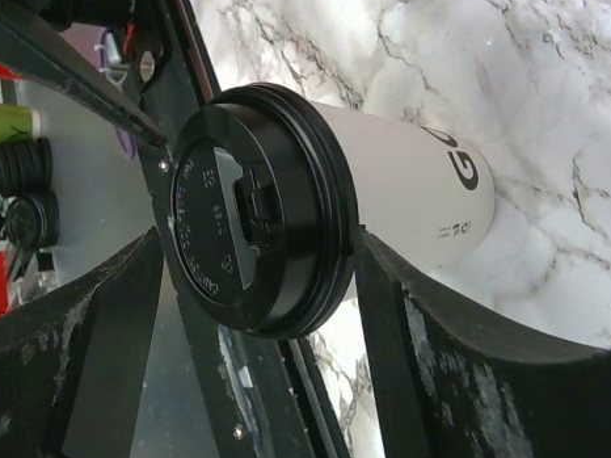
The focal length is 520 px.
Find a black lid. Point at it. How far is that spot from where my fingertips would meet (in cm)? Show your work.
Where the fingertips would meet: at (256, 248), depth ≈ 14.9 cm
Black lid: at (264, 190), depth ≈ 15.2 cm
Forward = object depth - fingertip depth = 15.2 - 14.9 = 0.3 cm
Right of the fingertips ≈ 0.2 cm
Down from the fingertips ≈ -1.6 cm
Straight-line distance = √(forward² + right² + down²) = √(0.3² + 0.2² + (-1.6)²) = 1.6 cm
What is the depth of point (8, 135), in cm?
84.4
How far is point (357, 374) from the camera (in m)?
0.30
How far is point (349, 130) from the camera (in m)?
0.18
